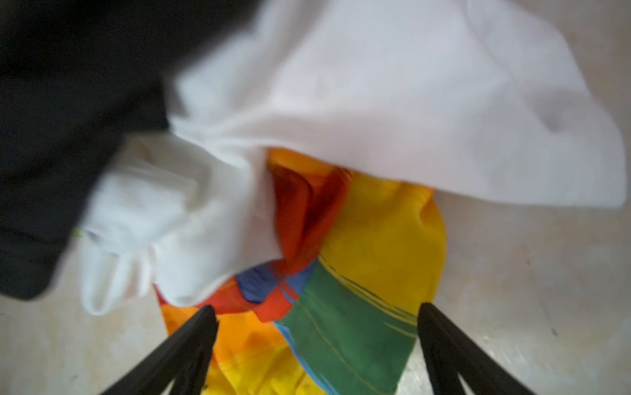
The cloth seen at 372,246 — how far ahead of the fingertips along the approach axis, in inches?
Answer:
1.0 inches.
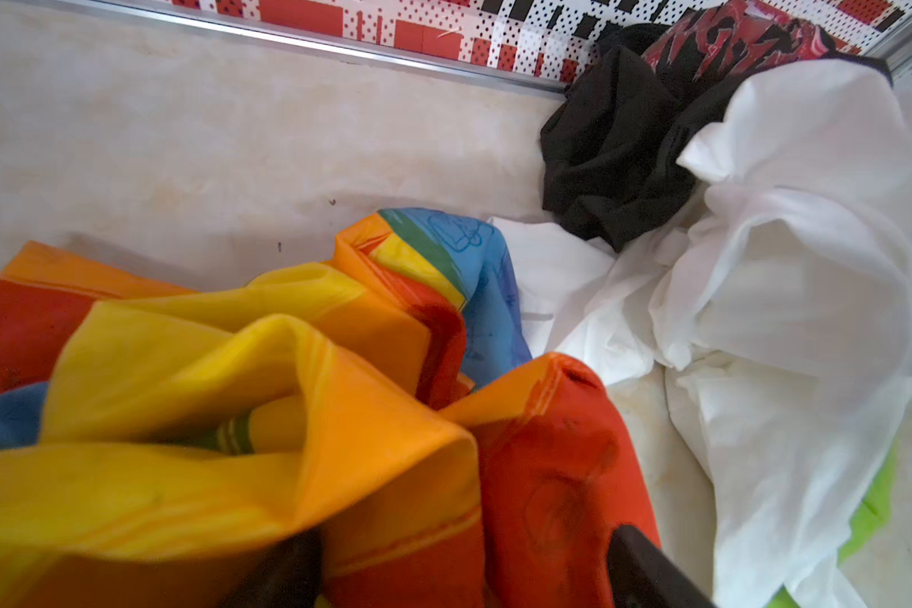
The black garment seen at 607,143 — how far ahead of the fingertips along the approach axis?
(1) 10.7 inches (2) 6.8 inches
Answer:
1
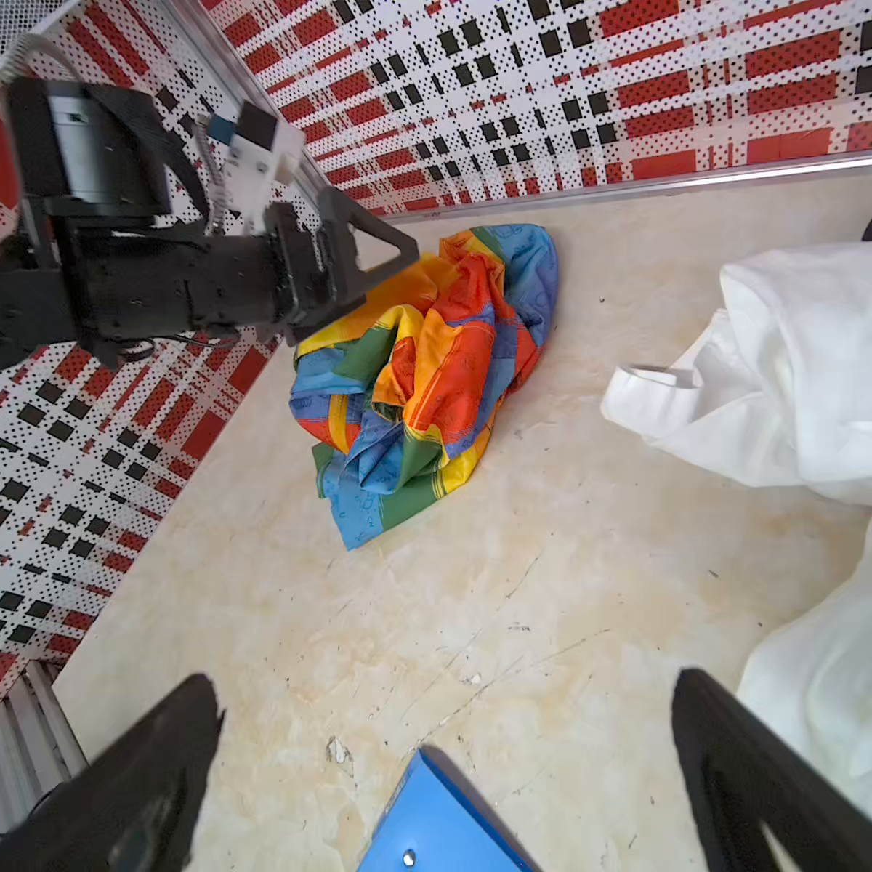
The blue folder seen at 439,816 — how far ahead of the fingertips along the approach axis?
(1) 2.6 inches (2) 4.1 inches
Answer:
2
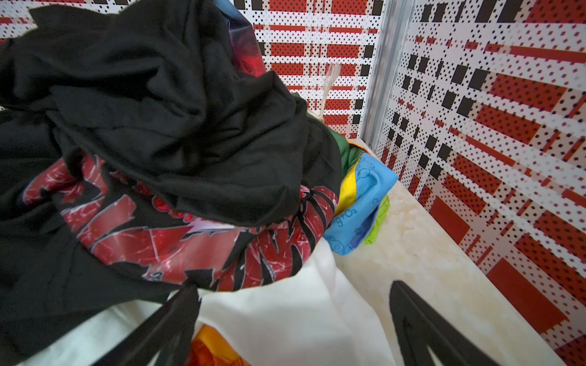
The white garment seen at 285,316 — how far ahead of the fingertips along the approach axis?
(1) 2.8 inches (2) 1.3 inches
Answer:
2
